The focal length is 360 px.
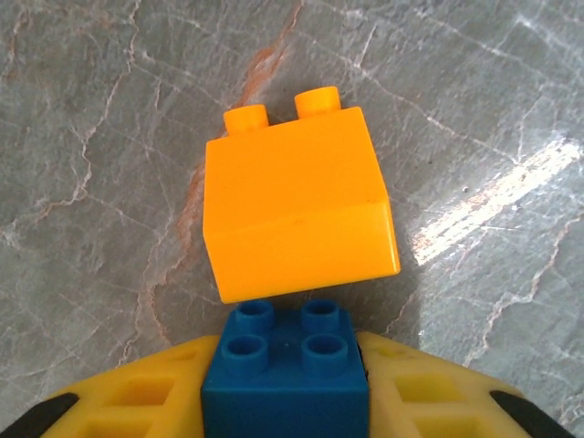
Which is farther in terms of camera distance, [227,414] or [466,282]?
[466,282]

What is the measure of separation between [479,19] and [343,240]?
0.195 ft

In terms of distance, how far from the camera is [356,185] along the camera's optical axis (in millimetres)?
60

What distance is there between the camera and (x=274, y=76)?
83 mm

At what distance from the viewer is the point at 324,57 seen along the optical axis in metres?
0.08

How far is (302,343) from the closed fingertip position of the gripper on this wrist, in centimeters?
2.4

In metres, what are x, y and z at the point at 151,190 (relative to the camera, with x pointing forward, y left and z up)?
(0.092, 0.035, 0.008)

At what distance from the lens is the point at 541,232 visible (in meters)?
0.09

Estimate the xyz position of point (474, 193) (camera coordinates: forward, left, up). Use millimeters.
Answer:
(86, -45, 6)

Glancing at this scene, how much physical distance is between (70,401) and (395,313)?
0.07m

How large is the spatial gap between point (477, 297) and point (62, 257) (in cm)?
11.2

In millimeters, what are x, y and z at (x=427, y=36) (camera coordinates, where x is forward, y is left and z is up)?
(79, -31, 40)

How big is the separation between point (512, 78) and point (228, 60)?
0.06 metres

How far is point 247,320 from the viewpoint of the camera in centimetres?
8.2

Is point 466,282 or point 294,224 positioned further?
point 466,282

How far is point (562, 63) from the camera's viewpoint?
78mm

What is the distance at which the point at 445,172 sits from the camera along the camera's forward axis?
85 millimetres

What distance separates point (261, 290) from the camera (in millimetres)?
63

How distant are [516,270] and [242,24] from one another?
0.292 ft

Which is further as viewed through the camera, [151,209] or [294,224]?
[151,209]

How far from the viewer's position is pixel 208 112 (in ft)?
0.28

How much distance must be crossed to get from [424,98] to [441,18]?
1.7cm

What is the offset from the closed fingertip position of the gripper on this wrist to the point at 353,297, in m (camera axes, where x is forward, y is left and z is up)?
(0.001, -0.016, 0.014)

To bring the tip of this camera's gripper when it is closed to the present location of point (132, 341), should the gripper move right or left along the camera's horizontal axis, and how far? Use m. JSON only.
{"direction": "left", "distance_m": 0.046}
